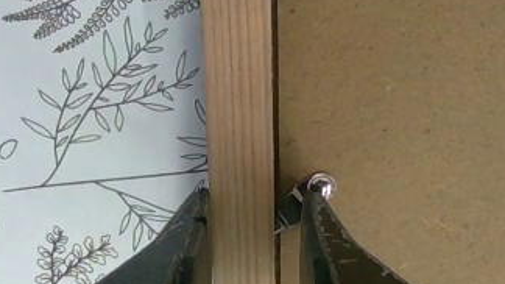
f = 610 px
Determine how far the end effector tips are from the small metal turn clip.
1.9 cm
